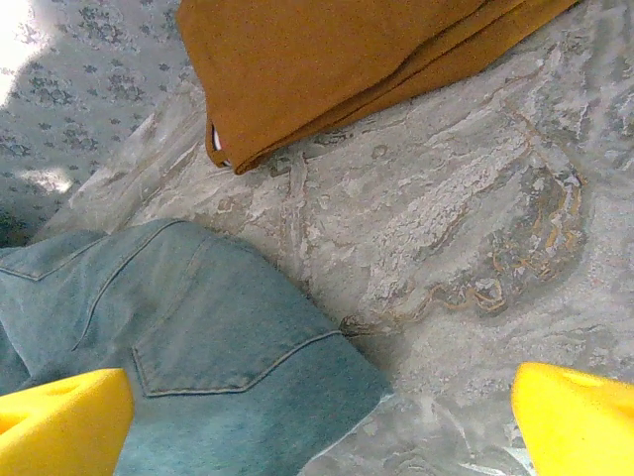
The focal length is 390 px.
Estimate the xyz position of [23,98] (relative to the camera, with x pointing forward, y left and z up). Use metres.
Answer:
(0.478, 0.369, 0.174)

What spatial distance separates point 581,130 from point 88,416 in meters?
0.28

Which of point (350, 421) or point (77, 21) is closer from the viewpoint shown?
point (350, 421)

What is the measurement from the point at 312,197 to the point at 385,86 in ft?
0.36

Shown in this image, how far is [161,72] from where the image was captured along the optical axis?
1.665ft

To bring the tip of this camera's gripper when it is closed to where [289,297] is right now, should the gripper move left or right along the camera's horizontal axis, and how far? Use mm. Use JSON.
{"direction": "left", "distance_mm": 21}

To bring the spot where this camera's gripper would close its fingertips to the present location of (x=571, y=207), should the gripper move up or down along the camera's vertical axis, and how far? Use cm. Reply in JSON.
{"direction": "up", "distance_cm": 5.4}

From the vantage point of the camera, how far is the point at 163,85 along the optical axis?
1.708 feet

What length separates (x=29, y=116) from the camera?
1.642ft

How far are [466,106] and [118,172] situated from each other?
47.3cm

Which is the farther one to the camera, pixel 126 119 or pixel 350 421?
pixel 126 119

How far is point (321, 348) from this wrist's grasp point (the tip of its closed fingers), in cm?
14.3

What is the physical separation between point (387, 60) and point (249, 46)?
0.462ft

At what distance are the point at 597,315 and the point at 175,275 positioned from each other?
292 millimetres

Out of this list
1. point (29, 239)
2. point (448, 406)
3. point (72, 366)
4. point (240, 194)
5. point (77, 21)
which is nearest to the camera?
point (448, 406)

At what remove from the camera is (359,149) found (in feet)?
1.07

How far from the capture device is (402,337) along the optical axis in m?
0.27

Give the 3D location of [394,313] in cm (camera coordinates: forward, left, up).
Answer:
(28.0, -5.5, -5.4)

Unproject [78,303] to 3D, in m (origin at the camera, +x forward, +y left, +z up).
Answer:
(0.341, 0.213, -0.058)

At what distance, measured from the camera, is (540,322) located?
0.749ft

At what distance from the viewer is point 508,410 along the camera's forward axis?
0.750ft

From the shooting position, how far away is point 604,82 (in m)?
0.23

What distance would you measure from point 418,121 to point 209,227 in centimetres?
23.7

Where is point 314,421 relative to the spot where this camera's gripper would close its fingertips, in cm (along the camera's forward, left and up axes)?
(12.6, 0.3, -6.9)

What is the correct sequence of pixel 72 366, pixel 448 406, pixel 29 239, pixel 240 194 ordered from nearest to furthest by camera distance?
pixel 448 406
pixel 72 366
pixel 240 194
pixel 29 239

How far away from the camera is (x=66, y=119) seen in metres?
0.52

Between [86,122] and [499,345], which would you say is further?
[86,122]
